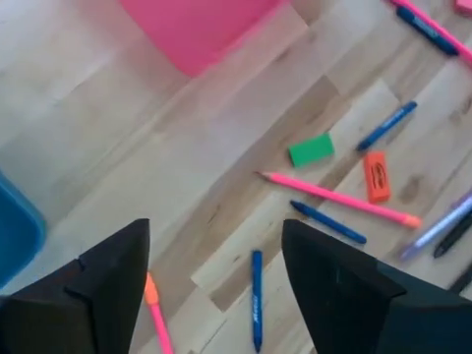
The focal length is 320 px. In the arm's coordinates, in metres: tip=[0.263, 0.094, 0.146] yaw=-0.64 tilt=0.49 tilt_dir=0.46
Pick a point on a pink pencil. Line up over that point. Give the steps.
Pink pencil: pixel (405, 219)
Spot straight below the gripper: (161, 219)
Error right in the image: about 0.245 m
Error up in the image: about -0.004 m
Image right, in the arm's axes = (cos(yaw), sin(yaw)) = (cos(-0.64), sin(-0.64)) = (0.802, -0.597)
Image up, in the arm's axes = (-sin(yaw), cos(yaw)) = (0.597, 0.802)
Move = error right * image right + error up * image up = 0.245 * (0.802, -0.597) + (-0.004) * (0.597, 0.802) = (0.194, -0.149) m
Goal = tip + move = (0.263, 0.094) + (0.194, -0.149) = (0.457, -0.055) m
Distance to move = sqrt(0.194^2 + (-0.149)^2) = 0.245 m
Lined up before the move (within 0.02 m)? 0.245 >= 0.02, so no
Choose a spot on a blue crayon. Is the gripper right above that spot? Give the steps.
Blue crayon: pixel (405, 109)
Spot straight below the gripper: (161, 219)
Error right in the image: about 0.251 m
Error up in the image: about 0.110 m
Image right, in the arm's axes = (cos(yaw), sin(yaw)) = (cos(-0.64), sin(-0.64)) = (0.802, -0.597)
Image up, in the arm's axes = (-sin(yaw), cos(yaw)) = (0.597, 0.802)
Move = error right * image right + error up * image up = 0.251 * (0.802, -0.597) + 0.110 * (0.597, 0.802) = (0.267, -0.062) m
Goal = tip + move = (0.263, 0.094) + (0.267, -0.062) = (0.530, 0.032) m
Distance to move = sqrt(0.267^2 + (-0.062)^2) = 0.274 m
Lined up (within 0.02 m)? 0.274 >= 0.02, so no
